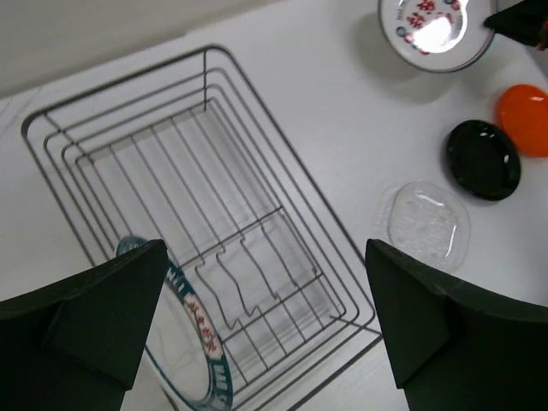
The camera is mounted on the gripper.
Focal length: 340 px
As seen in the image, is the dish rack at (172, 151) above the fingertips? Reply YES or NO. YES
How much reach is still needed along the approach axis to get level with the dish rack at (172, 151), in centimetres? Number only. 28.7
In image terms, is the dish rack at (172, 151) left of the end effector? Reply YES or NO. YES
